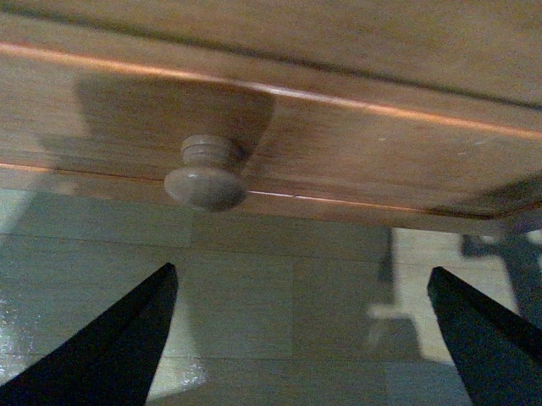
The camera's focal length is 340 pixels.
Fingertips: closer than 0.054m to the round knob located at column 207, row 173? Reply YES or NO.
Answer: YES
